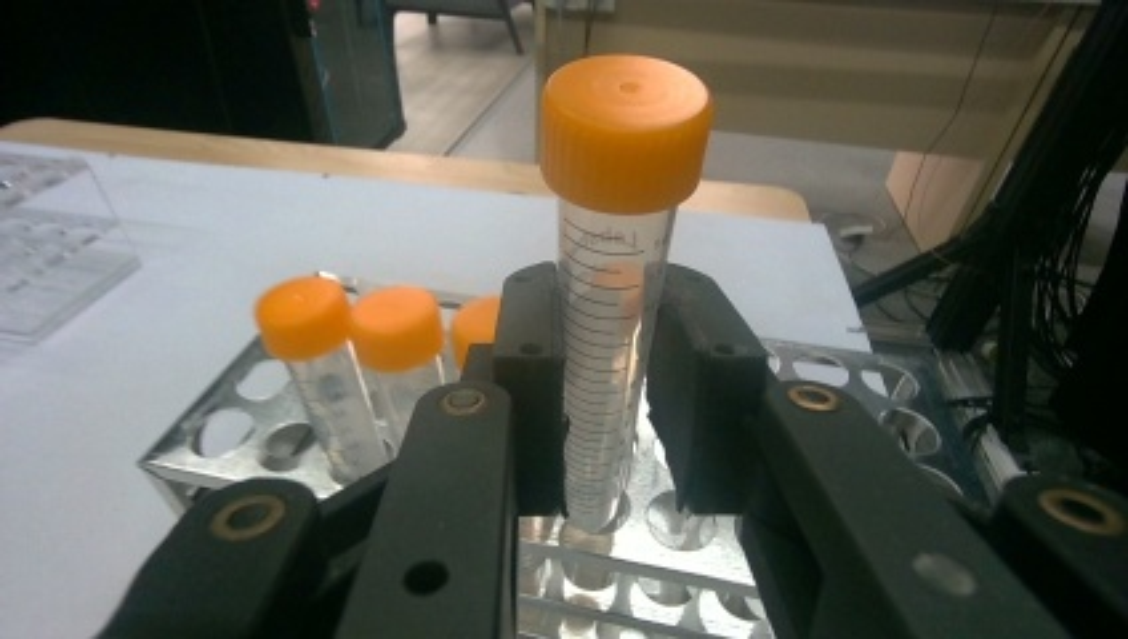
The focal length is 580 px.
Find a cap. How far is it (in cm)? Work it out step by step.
Pixel: (304, 307)
Edge pixels: (256, 318), (347, 318)
Span in the image = 347 - 256 = 91 px
Physical span ≈ 2.0 cm
Distance from the camera = focal length × physical span / span in the image = 580 × 2.0 / 91 = 12.7 cm
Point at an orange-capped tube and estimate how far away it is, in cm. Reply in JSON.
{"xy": [623, 102], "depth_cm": 6.7}
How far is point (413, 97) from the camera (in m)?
2.64
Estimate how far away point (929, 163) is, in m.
1.59
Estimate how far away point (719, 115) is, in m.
1.49
